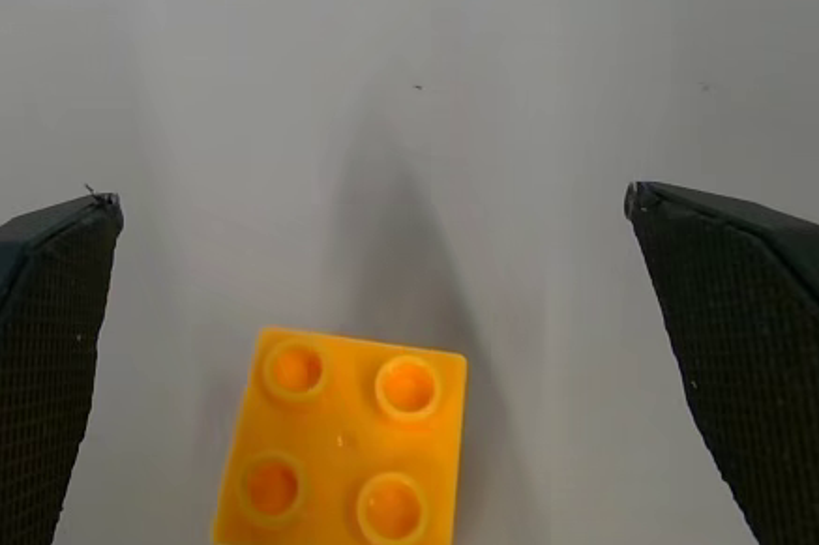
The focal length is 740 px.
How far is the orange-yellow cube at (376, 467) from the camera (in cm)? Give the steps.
True size ≈ 3.4 cm
Edges: (231, 442), (456, 482)
Size in the image = sqrt((456 - 231)^2 + (482 - 442)^2) = 229 px
Distance from the camera = focal length * true size / size in the image = 740 * 3.4 / 229 = 11.0 cm
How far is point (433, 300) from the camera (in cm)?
15.7
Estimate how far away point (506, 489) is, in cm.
13.1
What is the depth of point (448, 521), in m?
0.11
